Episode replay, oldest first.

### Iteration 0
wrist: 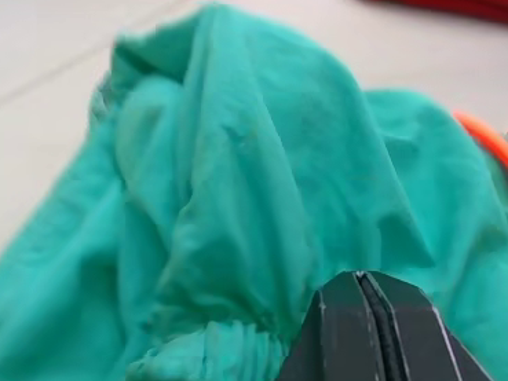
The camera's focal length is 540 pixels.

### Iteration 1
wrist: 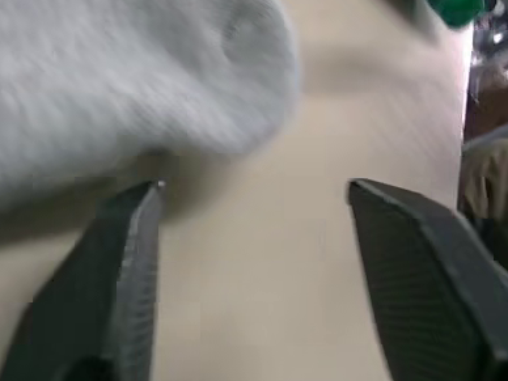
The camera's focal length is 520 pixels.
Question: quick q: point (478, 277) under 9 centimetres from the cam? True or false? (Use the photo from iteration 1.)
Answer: true

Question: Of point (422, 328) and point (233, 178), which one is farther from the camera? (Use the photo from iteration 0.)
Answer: Point (233, 178) is farther.

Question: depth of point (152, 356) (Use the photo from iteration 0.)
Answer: I'd say 7.9 centimetres.

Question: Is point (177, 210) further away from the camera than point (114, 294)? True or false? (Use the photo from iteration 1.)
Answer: true

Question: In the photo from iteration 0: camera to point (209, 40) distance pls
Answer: Its depth is about 12.4 centimetres.

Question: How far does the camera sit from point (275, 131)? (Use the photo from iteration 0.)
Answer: 10.5 centimetres, roughly.

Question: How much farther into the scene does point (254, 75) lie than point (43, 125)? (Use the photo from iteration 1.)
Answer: 4.9 centimetres.

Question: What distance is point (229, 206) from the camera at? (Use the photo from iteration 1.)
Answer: Depth: 12.9 centimetres.

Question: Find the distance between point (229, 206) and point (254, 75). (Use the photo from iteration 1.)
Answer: It's about 3.4 centimetres.

